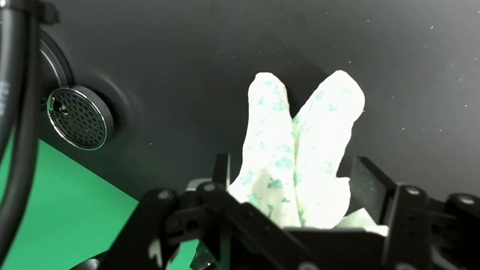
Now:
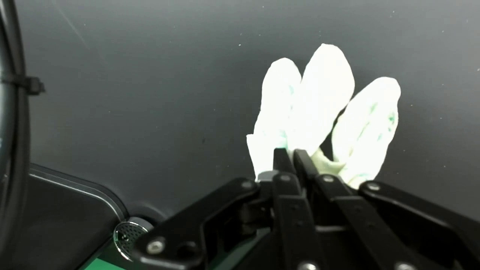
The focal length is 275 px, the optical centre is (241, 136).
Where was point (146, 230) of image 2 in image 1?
[96, 107]
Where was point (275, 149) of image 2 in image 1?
moved
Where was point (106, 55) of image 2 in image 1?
out of view
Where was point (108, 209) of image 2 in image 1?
[47, 66]
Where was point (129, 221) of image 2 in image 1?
[73, 89]
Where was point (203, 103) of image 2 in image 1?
out of view
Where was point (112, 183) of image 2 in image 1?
[58, 31]
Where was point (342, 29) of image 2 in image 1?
out of view
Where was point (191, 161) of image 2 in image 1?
[184, 33]
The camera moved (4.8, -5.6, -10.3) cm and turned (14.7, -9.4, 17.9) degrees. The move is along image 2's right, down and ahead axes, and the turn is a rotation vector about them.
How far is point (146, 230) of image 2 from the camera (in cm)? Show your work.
Match in image 1: (96, 107)
Lens distortion: small
With the camera's turn undone = (96, 107) rotated by (-14.7, 9.4, -17.9) degrees = (155, 214)
Shift in y = 214 - 230 = -16 px
Pixels from centre = 214 - 136 = 78 px
Depth = (focal length · move down - pixels from centre · move ahead) / shift = (275 · (-5.6) - 78 · (-10.3)) / (-16) = (-1540 - (-803.4)) / (-16) = -736.6 / (-16) = 46.0 cm
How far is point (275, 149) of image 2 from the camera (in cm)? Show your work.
Match in image 1: it moved, so can't triangulate
Estimated depth ≈ 16.4 cm
